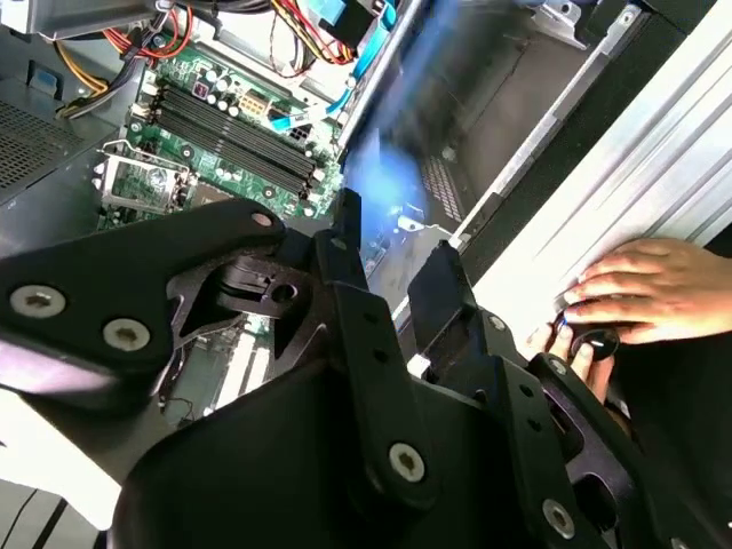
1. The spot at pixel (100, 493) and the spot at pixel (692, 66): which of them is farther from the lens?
Depth comparison of the spot at pixel (100, 493) and the spot at pixel (692, 66): the farther is the spot at pixel (692, 66).
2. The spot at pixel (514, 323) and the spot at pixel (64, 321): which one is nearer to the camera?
In this photo, of the spot at pixel (514, 323) and the spot at pixel (64, 321), the one closer to the camera is the spot at pixel (64, 321).
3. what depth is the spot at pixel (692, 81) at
Along the camera's viewing axis, the spot at pixel (692, 81) is 14.1 inches out.
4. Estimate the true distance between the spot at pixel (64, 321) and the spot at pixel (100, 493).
The spot at pixel (64, 321) and the spot at pixel (100, 493) are 1.0 inches apart.
